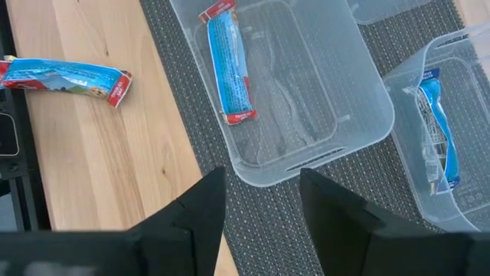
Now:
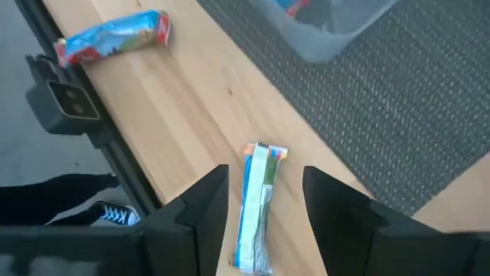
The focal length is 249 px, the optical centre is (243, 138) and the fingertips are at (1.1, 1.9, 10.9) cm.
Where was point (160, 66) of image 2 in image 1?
[105, 118]
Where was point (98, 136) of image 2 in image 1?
[10, 169]
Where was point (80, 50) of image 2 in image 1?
[23, 79]
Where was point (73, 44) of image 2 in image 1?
[18, 71]
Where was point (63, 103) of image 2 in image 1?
out of view
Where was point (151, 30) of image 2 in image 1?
[105, 91]
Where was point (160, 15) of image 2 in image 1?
[121, 76]
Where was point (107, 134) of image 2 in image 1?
[22, 170]
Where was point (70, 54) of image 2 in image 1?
[10, 80]
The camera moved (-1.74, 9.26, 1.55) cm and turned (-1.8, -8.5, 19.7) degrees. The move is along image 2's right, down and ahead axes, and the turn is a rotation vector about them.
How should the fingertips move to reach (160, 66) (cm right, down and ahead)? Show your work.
In image 1: (105, 118)
Lens distortion: small
With the camera's turn undone = (105, 118) rotated by (1.8, 8.5, -19.7) degrees = (149, 150)
Disparity in y = 150 − 66 = 84 px
Pixels from centre = 150 − 138 = 12 px
Depth = (focal length × move down − pixels from centre × move ahead) ÷ disparity = (249 × 9.26 − 12 × 1.55) ÷ 84 = (2305.74 − 18.6) ÷ 84 = 2287.14 ÷ 84 = 27.2 cm
Right of the camera = (x − centre x) × depth ÷ focal length = (160 − 243) × 27.2 ÷ 249 = -9.1 cm
Down from the camera = (y − centre y) × depth ÷ focal length = (66 − 138) × 27.2 ÷ 249 = -7.9 cm
Offset = (right, down, depth) − fingertips = (-9.1, -7.9, 27.2) − (1.1, 1.9, 10.9) = (-10.2, -9.8, 16.3) cm
Between the fingers? no
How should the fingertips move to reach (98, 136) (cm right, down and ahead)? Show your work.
In image 1: (10, 169)
Lens distortion: small
With the camera's turn undone = (10, 169) rotated by (1.8, 8.5, -19.7) degrees = (91, 220)
Disparity in y = 220 − 136 = 84 px
Pixels from centre = 220 − 138 = 82 px
Depth = (focal length × move down − pixels from centre × move ahead) ÷ disparity = (249 × 9.26 − 82 × 1.55) ÷ 84 = (2305.74 − 127.1) ÷ 84 = 2178.64 ÷ 84 = 25.9 cm
Right of the camera ≈ -15.2 cm
Down from the camera ≈ -0.3 cm
Offset = (right, down, depth) − fingertips = (-15.2, -0.3, 25.9) − (1.1, 1.9, 10.9) = (-16.3, -2.2, 15.0) cm
Between the fingers? no
